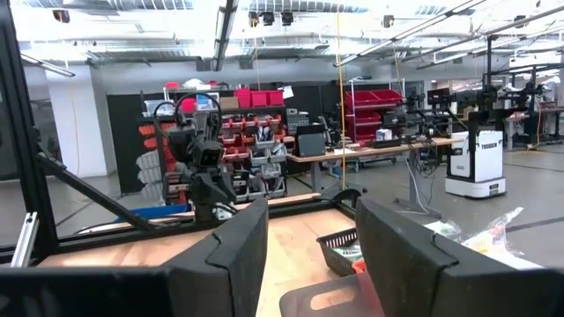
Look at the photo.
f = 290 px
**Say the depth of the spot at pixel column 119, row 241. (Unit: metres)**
That's 0.69 m.

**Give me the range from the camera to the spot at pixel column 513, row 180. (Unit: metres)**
Approximately 3.84 m.

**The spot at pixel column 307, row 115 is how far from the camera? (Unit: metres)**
Estimated at 5.21 m.

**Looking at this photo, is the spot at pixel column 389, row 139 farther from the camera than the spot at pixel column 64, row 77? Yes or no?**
No

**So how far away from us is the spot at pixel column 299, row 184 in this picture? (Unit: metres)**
I'd say 4.34 m.

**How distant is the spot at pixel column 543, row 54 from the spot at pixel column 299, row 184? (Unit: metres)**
Close to 4.90 m.

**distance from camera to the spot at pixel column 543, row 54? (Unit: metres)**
Looks like 4.95 m.

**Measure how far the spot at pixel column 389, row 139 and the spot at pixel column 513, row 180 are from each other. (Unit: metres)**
Roughly 2.36 m.

